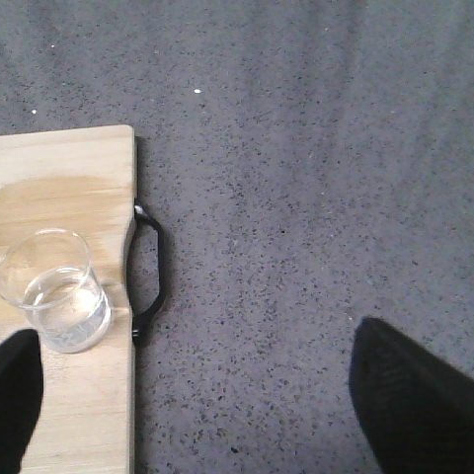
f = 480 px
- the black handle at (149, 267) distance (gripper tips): 21.8 centimetres
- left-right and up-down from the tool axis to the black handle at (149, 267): 3.3 centimetres left, then 7.2 centimetres down
